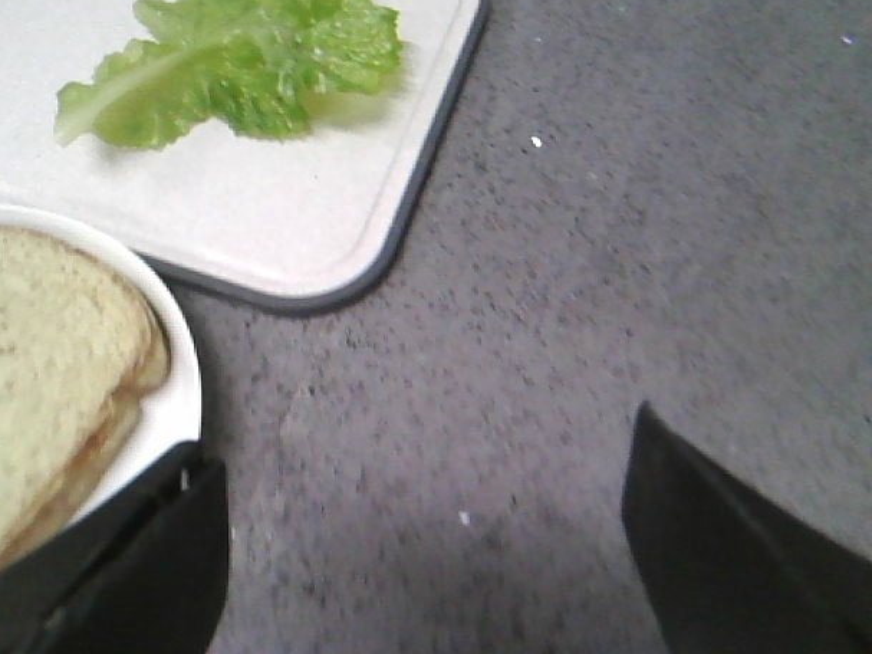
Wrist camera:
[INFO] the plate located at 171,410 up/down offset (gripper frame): 5.4 cm down
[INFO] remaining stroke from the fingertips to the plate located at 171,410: 11.8 cm
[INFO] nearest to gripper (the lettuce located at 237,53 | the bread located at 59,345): the bread
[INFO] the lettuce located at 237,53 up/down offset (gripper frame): 5.9 cm up
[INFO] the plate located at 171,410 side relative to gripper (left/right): left
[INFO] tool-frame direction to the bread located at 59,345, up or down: down
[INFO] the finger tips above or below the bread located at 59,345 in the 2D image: below
